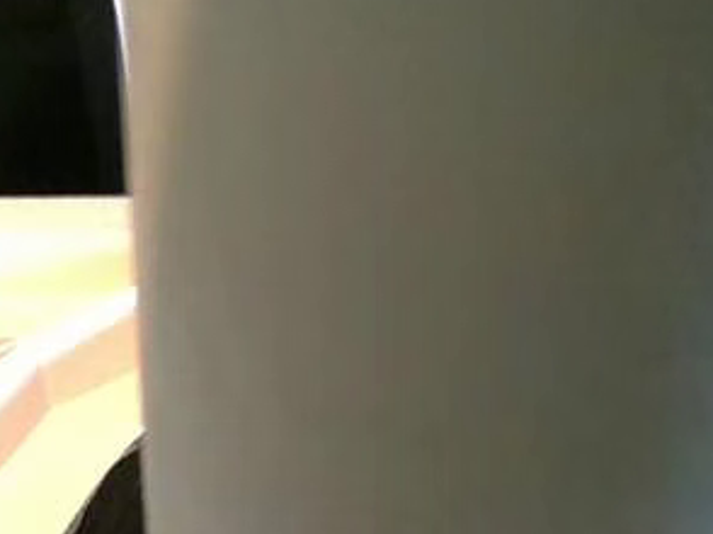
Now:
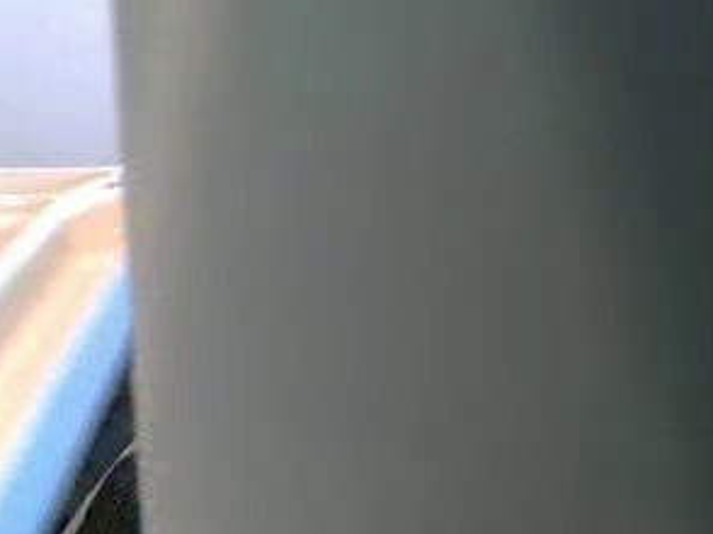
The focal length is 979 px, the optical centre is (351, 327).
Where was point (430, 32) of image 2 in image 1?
out of view
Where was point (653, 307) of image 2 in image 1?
out of view
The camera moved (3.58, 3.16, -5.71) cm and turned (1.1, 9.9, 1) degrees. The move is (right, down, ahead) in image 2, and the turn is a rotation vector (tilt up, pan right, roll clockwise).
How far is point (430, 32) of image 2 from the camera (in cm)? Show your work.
Same point in image 1: out of view, so can't triangulate
Estimated depth: about 5.4 cm
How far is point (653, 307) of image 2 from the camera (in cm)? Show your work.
Same point in image 1: out of view, so can't triangulate
Estimated depth: about 4.9 cm
